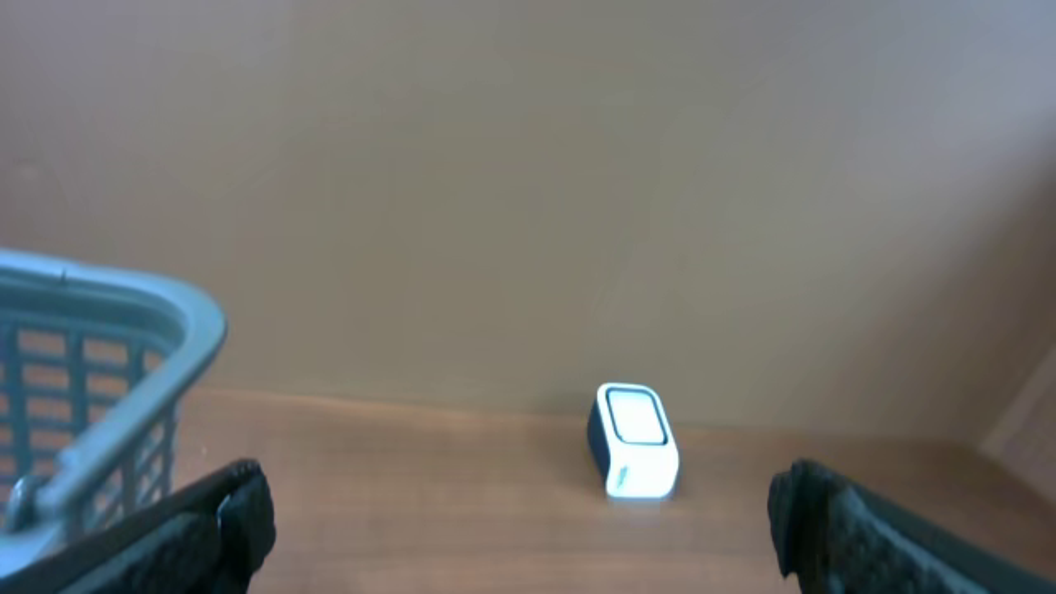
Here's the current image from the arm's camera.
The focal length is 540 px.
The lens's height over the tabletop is 44.3 centimetres.
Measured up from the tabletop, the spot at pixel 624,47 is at 47.6 centimetres.
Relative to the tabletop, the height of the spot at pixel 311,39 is 42.0 centimetres.
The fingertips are 37.5 centimetres off the tabletop.
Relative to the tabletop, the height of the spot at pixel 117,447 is 27.8 centimetres.
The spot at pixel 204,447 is 0.0 centimetres above the tabletop.
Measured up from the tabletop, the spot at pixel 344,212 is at 25.0 centimetres.
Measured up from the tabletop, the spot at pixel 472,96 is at 39.6 centimetres.
